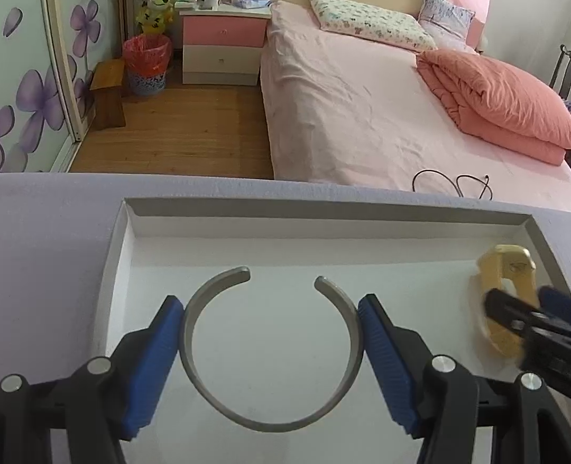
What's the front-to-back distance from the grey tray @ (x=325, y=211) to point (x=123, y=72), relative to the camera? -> 1.07m
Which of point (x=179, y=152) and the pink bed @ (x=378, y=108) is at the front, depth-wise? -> the pink bed @ (x=378, y=108)
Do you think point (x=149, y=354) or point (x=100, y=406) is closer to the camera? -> point (x=100, y=406)
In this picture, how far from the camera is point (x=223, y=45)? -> 1.48m
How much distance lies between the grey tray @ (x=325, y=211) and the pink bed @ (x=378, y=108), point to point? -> 0.89m
